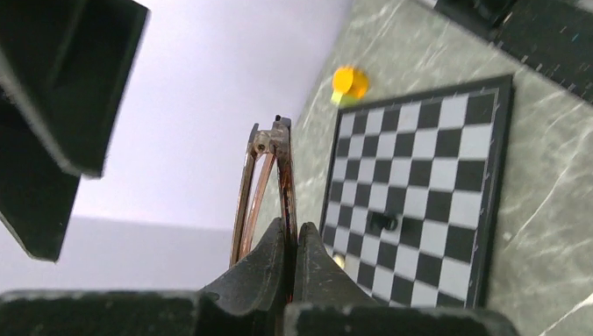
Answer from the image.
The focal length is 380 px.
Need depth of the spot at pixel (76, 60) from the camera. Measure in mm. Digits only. 156
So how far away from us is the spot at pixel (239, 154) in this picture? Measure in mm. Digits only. 895
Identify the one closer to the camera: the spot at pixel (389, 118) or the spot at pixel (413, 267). spot at pixel (413, 267)
